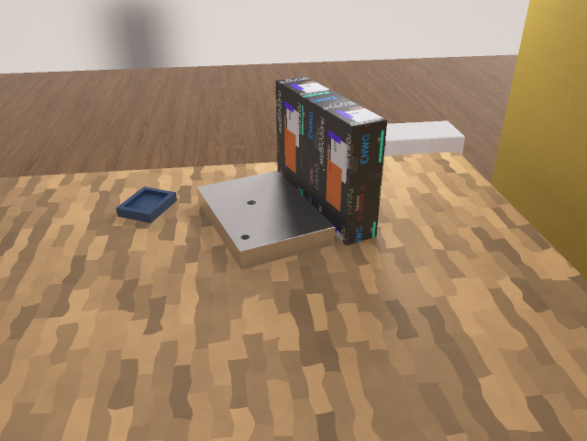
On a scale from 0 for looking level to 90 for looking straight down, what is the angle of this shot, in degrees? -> 31 deg
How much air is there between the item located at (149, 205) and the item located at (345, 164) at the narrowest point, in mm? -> 184 mm
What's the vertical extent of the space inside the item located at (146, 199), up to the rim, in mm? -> 8 mm
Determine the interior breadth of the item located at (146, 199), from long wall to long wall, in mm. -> 47 mm
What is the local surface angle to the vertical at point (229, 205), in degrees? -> 90 deg
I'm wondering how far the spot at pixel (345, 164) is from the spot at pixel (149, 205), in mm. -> 346 mm
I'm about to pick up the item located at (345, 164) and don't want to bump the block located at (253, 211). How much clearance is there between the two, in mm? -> 8 mm
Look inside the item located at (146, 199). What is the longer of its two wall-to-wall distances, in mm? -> 63 mm
